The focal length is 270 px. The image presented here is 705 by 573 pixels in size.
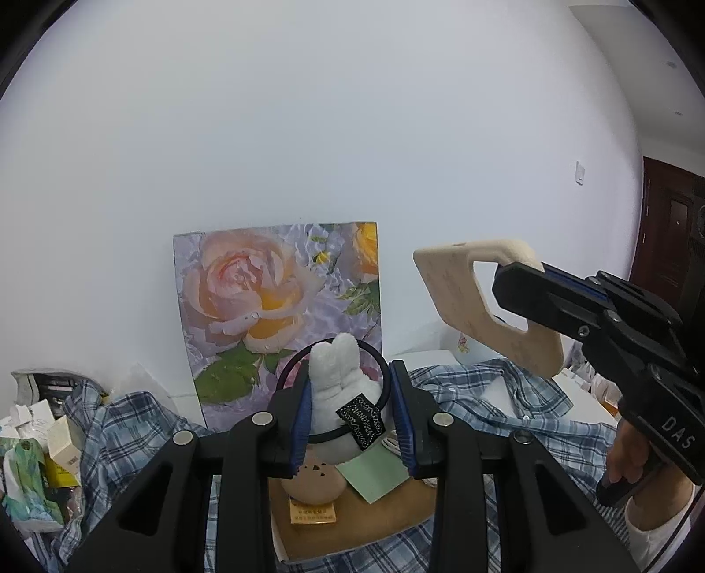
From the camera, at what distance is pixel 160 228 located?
0.31m

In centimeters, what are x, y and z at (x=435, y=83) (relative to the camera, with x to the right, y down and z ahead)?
(16.5, -42.7, 39.7)

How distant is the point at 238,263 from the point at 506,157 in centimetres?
65.4

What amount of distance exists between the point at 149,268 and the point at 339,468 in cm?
38.8

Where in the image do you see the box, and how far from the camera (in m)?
(388, 520), 0.245 m

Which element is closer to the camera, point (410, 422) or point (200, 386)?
point (410, 422)

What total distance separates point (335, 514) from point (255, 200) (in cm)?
43.7

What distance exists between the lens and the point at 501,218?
1.942 ft

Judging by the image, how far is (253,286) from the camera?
1.159 feet

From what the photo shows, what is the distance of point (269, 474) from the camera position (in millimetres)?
66

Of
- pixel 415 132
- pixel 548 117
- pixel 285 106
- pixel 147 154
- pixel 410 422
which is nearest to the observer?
pixel 410 422

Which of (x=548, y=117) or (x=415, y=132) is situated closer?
(x=415, y=132)

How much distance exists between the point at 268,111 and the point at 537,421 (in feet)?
2.11

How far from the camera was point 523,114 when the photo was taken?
511 millimetres

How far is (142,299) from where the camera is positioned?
0.33 metres

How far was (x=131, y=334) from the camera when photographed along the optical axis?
0.34m

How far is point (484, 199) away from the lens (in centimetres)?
54.8

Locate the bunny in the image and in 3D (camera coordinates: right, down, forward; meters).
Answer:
(339,384), at (-0.005, 0.036, 0.108)

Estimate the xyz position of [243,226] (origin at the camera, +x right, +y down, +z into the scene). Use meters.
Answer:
(-0.161, -0.105, 0.367)
